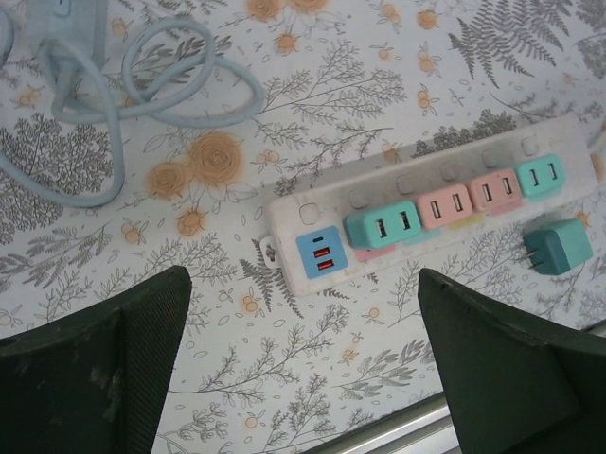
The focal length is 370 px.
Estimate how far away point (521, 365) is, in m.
0.08
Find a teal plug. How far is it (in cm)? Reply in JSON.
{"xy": [559, 246], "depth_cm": 33.1}
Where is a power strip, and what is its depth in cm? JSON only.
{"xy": [312, 241], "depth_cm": 28.6}
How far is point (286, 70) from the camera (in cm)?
32.0
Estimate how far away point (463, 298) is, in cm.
10.6
